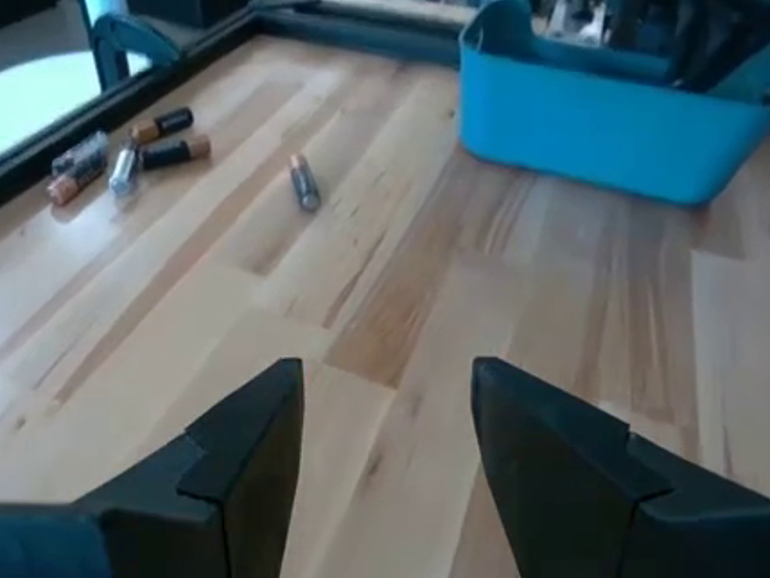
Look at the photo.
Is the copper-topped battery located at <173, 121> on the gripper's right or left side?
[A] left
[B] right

[A]

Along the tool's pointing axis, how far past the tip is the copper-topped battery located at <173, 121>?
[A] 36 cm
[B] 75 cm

[A]

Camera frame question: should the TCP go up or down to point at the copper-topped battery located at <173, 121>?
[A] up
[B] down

[A]

